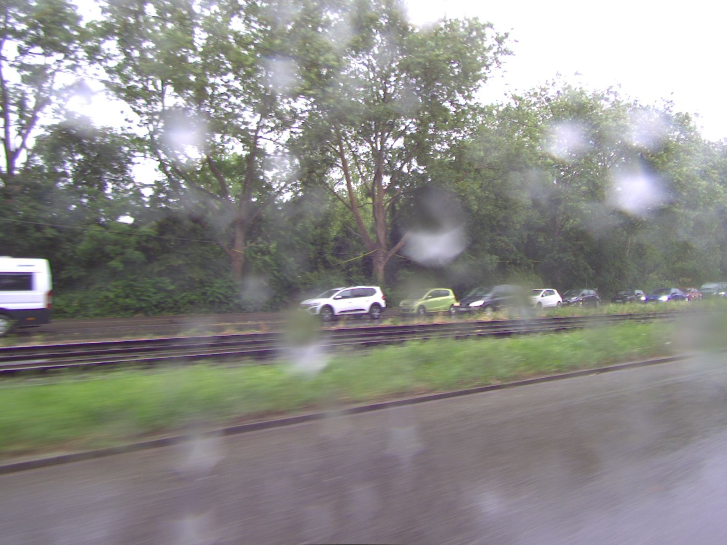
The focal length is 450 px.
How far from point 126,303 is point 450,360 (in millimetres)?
19560

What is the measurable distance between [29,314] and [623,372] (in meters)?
16.8

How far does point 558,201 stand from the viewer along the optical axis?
42.3 m

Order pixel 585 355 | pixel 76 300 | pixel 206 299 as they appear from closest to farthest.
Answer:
pixel 585 355 → pixel 76 300 → pixel 206 299

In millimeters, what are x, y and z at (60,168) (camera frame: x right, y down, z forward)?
(-18602, -6146, 27093)

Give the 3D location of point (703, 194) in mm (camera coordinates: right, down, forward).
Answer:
(27795, -6168, 37225)

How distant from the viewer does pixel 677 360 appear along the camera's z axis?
9.02 m

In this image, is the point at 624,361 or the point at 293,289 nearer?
the point at 624,361

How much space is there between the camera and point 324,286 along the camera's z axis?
27352mm

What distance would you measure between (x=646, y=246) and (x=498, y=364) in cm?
6111

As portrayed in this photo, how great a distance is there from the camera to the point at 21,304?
14.1m

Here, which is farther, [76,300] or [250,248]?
[250,248]

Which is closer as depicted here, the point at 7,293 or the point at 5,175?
the point at 7,293

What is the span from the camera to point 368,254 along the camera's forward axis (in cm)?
3397

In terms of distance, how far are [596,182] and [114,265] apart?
3753 centimetres

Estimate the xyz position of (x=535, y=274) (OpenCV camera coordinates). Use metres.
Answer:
(15.33, 0.20, 40.20)

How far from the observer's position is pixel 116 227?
21608 mm

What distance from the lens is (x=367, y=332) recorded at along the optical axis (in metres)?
12.0

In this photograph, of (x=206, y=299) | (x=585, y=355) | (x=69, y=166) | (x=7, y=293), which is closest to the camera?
(x=585, y=355)

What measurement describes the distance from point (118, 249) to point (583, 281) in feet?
141

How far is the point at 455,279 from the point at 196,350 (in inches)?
1134

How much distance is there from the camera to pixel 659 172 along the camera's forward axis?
3466 centimetres

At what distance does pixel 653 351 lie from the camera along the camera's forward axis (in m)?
8.94
